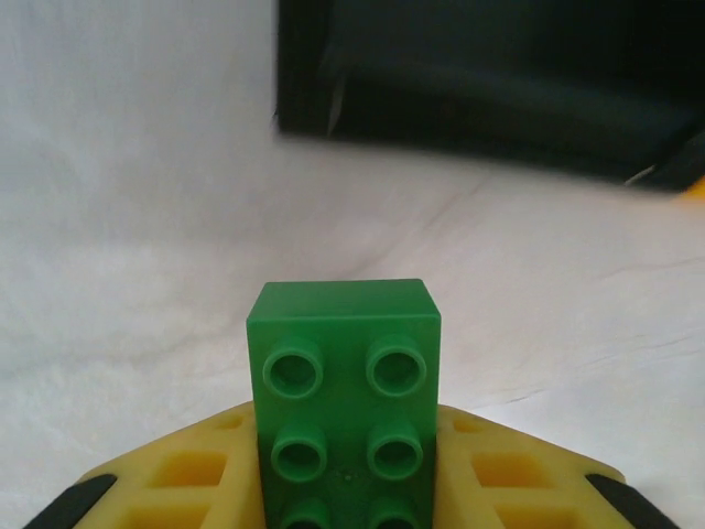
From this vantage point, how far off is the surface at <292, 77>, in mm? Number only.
100
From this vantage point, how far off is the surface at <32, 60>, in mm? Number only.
133
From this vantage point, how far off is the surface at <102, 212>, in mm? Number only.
141
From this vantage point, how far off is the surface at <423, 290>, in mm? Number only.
82
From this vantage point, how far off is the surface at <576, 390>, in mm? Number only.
168
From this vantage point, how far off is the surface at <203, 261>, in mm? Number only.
147
